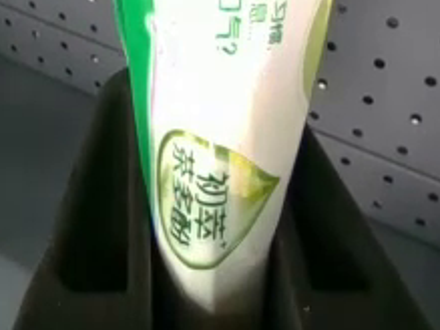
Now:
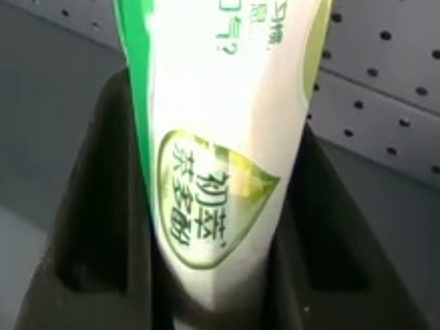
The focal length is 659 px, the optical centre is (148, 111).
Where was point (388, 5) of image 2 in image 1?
[369, 72]
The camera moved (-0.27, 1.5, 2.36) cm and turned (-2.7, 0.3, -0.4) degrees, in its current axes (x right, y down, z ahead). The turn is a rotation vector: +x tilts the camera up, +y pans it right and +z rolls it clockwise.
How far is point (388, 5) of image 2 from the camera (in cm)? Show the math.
Match in image 1: (369, 72)
Lens distortion: small
Corrected for the turn = (369, 72) rotated by (2.7, -0.3, 0.4) degrees = (366, 42)
Parallax in y = 42 - 5 = 37 px
Pixels from centre = 42 - 111 = -69 px
Depth = (focal length · move down - pixels from centre · move ahead) / parallax = (659 · 1.5 - (-69) · 2.36) / 37 = (988.5 - (-162.84)) / 37 = 1151.34 / 37 = 31.1 cm
